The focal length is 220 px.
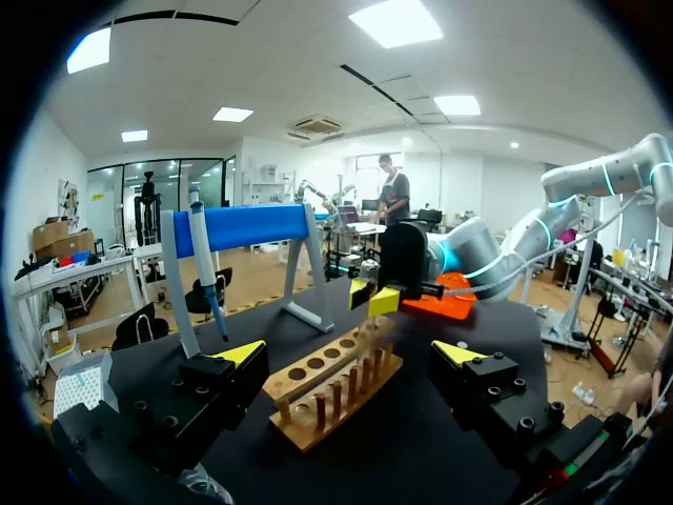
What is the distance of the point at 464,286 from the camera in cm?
62.1

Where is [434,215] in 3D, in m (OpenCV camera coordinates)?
(1.059, -0.591, 2.538)

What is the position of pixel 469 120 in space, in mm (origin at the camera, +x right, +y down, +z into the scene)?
(2006, -2363, 2720)

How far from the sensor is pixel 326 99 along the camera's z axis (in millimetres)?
2641

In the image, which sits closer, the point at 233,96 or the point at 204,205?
the point at 233,96

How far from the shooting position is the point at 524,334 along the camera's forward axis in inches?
17.09

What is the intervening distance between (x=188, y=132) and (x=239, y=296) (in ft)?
11.884

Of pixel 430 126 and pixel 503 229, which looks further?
pixel 503 229

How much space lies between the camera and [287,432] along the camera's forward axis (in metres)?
0.211

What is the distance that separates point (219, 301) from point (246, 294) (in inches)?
47.39

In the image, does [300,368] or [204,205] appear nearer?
[300,368]

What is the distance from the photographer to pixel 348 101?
271.1 cm

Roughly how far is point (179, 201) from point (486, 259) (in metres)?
6.043

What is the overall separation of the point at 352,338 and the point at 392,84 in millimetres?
3023

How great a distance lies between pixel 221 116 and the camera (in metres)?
2.630

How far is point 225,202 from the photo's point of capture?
5184 mm

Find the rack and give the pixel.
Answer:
[331, 384]

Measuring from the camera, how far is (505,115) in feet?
6.983
